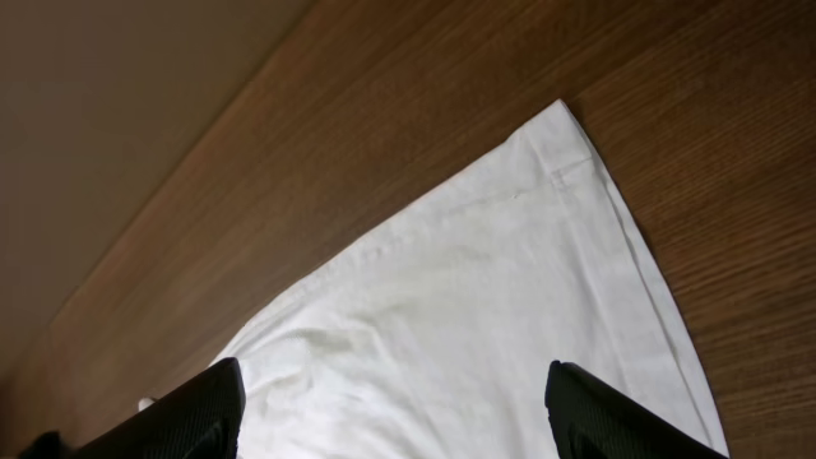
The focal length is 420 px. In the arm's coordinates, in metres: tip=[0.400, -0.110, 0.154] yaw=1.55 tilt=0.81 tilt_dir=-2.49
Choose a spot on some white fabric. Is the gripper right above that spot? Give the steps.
White fabric: pixel (502, 279)
Spot straight below the gripper: (566, 333)
Error right in the image ≈ -0.036 m
Error up in the image ≈ 0.030 m
Image right, in the arm's axes = (cos(yaw), sin(yaw)) = (cos(1.55), sin(1.55)) = (0.021, 1.000)
Image up, in the arm's axes = (-sin(yaw), cos(yaw)) = (-1.000, 0.021)
Move = error right × image right + error up × image up = -0.036 × (0.021, 1.000) + 0.030 × (-1.000, 0.021) = (-0.031, -0.035) m
Goal = tip + move = (0.400, -0.110) + (-0.031, -0.035) = (0.369, -0.145) m
Length of the move = √((-0.031)² + (-0.035)²) = 0.047 m
Lined up (within 0.02 m)? 0.047 ≥ 0.02, so no
